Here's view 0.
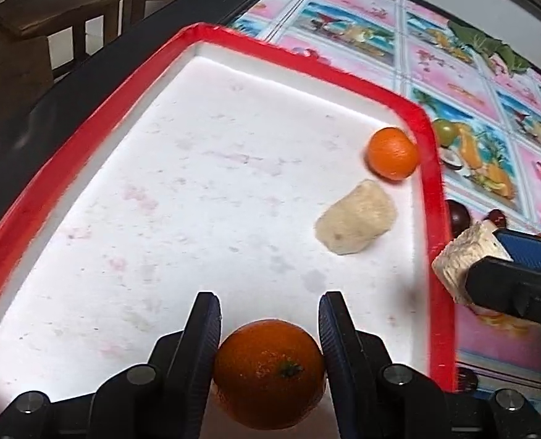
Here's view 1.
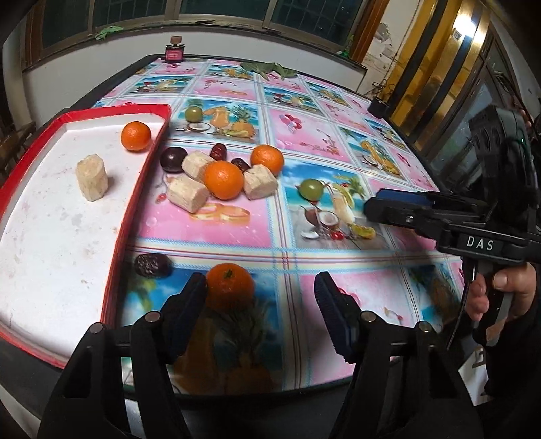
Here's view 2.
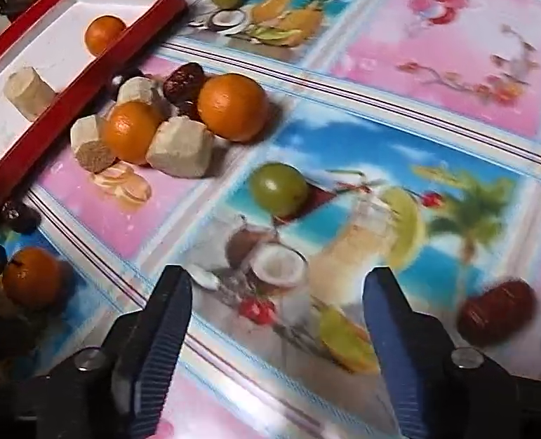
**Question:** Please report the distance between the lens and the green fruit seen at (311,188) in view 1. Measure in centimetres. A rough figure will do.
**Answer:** 21 cm, roughly.

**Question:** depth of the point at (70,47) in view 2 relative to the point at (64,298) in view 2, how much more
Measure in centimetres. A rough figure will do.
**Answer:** Just about 14 cm.

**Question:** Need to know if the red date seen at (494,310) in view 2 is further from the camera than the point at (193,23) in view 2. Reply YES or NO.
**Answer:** NO

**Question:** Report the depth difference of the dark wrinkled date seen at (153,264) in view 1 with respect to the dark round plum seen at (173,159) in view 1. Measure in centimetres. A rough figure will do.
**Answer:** Something like -6 cm.

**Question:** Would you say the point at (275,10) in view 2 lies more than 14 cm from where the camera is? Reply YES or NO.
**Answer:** YES

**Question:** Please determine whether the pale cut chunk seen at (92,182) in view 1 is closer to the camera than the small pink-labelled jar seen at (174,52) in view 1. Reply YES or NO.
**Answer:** YES

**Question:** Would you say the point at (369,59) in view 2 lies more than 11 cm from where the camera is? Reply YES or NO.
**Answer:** YES

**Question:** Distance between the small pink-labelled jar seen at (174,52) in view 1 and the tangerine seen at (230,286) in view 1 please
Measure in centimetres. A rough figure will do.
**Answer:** It's about 66 cm.

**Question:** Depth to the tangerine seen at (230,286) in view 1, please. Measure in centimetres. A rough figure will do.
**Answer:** It's 12 cm away.

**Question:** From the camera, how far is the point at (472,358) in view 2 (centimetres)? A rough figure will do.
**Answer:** Roughly 8 cm.

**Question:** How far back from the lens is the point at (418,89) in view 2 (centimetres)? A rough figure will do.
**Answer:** The depth is 22 cm.

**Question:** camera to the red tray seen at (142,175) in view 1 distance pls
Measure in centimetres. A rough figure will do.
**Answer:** Roughly 15 cm.

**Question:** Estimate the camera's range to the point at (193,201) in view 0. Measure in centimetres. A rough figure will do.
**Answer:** 20 cm or so.

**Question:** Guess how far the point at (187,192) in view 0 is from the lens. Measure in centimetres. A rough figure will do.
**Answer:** The point at (187,192) in view 0 sits about 21 cm away.

